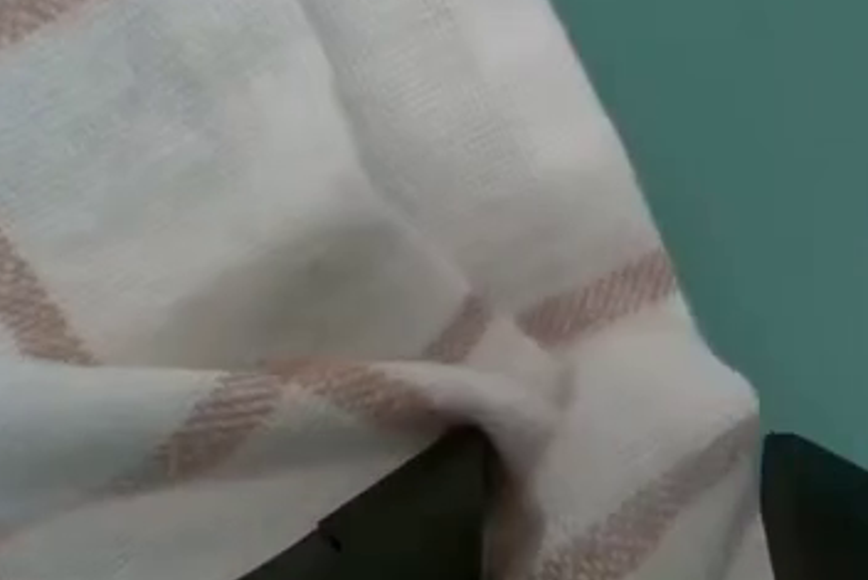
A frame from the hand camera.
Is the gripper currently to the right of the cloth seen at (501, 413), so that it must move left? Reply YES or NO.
YES.
